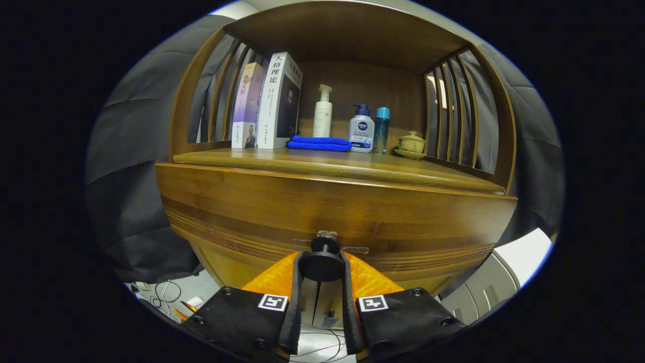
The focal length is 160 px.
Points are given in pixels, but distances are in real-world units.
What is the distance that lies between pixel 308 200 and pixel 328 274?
75mm

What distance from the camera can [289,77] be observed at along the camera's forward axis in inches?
11.37

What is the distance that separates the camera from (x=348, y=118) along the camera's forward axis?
0.460m

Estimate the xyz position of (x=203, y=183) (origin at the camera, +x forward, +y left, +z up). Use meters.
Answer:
(0.156, 0.145, 0.007)

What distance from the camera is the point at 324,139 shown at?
0.340m

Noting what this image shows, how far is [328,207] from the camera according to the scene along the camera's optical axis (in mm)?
147

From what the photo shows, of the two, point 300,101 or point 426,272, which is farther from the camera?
point 300,101

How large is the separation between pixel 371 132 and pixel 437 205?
0.291 metres

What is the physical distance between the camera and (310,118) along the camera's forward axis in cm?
46.6

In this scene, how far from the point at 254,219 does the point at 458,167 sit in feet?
1.260

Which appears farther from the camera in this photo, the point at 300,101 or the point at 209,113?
the point at 300,101

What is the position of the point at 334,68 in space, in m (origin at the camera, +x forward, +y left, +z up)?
(0.400, -0.025, 0.450)

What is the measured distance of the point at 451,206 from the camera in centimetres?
13.6

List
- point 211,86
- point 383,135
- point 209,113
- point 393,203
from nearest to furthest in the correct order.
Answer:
1. point 393,203
2. point 209,113
3. point 383,135
4. point 211,86

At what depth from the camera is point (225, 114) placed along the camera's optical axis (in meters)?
0.292

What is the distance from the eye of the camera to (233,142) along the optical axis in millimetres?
300

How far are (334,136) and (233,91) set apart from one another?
33.2 cm

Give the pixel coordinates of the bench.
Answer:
(352, 169)
